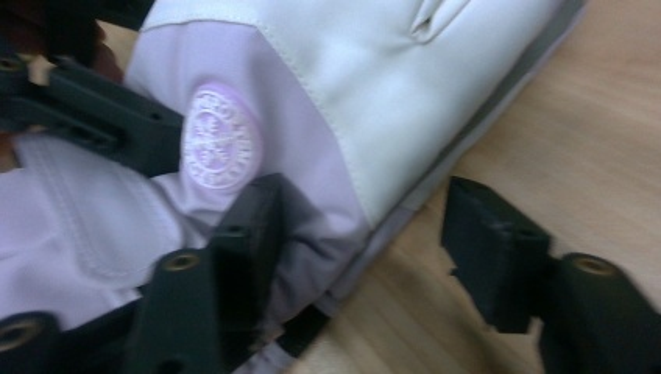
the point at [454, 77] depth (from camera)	9.6 centimeters.
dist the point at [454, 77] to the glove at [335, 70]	3.5 centimeters.
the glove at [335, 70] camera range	8.5 centimeters.
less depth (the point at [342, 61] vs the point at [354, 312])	The point at [342, 61].
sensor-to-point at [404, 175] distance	10.3 centimeters.
